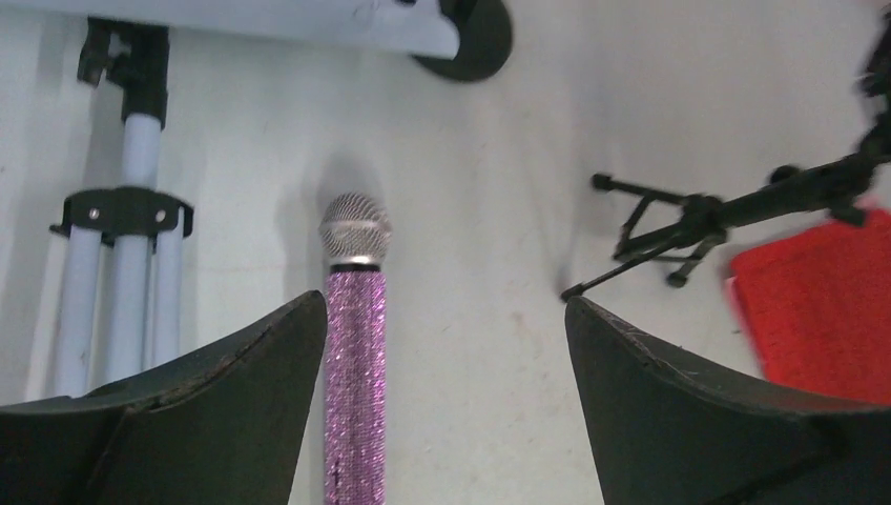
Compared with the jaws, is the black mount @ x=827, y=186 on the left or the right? right
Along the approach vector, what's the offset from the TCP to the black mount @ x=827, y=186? 9.3 centimetres
